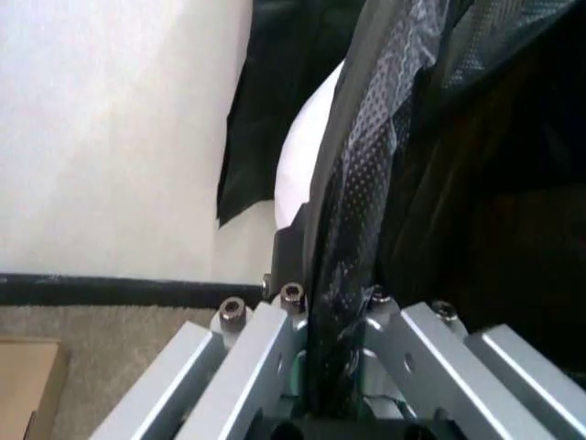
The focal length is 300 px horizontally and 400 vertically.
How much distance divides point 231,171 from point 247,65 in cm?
9.7

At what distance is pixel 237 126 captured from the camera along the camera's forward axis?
1.025 ft

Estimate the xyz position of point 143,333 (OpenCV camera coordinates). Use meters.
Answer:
(-0.243, 0.138, 0.484)

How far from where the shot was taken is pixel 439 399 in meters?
0.067

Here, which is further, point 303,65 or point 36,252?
point 36,252

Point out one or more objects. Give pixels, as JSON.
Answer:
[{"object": "bag", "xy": [352, 221]}]

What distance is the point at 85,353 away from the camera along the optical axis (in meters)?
0.442

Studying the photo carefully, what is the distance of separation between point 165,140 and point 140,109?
3.8 centimetres

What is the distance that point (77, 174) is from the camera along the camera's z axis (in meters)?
0.363

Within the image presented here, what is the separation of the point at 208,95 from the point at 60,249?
28.1 cm

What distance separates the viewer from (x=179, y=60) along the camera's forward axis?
1.048 ft

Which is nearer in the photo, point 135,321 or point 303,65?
point 303,65

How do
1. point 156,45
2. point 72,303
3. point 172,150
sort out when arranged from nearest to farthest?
point 156,45 < point 172,150 < point 72,303

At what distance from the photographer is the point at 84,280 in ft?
1.494

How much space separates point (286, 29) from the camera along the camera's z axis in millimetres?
276

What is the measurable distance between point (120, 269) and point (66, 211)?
0.337 feet

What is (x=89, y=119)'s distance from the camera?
1.088 feet

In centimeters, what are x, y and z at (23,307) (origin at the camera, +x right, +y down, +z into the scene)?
(-41.1, 9.9, 44.8)
